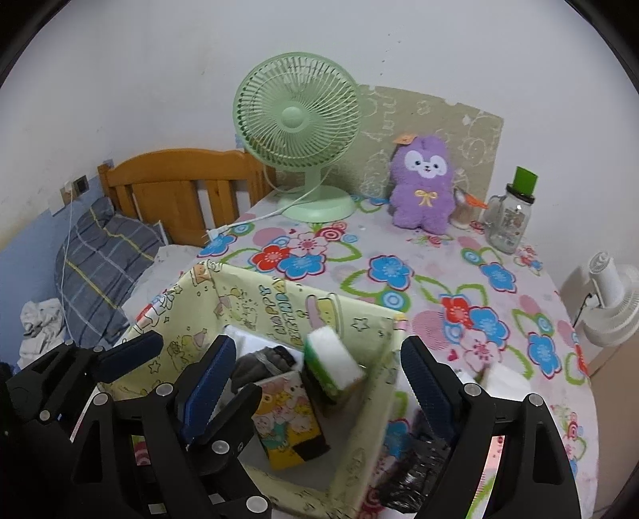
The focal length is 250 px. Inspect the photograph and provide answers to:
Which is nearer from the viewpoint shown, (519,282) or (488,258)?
(519,282)

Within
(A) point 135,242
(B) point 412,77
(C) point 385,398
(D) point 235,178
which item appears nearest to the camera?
(C) point 385,398

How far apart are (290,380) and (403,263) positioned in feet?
0.930

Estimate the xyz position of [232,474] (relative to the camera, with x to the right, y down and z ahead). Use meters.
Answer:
(-0.032, 0.076, 0.065)

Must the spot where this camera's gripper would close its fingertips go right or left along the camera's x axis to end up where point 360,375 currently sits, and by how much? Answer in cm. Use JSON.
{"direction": "right", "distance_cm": 2.9}

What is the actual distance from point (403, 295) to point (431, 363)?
0.252m

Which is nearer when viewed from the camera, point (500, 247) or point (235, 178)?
point (500, 247)

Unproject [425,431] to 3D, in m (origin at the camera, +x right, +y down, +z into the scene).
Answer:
(0.092, 0.135, 0.163)

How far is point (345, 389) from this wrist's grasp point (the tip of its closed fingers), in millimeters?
52

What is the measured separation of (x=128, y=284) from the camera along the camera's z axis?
631mm

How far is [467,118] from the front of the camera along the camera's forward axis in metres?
0.401

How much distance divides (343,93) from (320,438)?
0.431 m

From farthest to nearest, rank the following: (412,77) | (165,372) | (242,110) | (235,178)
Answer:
(235,178) → (412,77) → (242,110) → (165,372)

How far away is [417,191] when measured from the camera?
0.437m

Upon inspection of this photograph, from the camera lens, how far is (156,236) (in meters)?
0.796

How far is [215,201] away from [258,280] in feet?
2.037

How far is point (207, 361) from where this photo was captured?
0.090 meters

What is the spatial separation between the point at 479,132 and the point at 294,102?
0.428 metres

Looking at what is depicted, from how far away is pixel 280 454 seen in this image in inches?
5.68

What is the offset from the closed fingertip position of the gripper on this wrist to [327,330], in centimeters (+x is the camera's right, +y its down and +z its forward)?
(0.6, 0.8, 5.8)

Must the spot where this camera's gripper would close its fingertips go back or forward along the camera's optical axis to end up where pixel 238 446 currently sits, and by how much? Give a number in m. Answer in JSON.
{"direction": "back", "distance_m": 0.047}

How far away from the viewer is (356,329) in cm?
19.7

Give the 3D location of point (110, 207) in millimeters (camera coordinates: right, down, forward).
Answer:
(-968, -310, 814)

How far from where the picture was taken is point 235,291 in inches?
8.98

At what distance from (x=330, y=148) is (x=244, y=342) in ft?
1.060

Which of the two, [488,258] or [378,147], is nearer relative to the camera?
[488,258]

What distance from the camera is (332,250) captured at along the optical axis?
1.349 ft
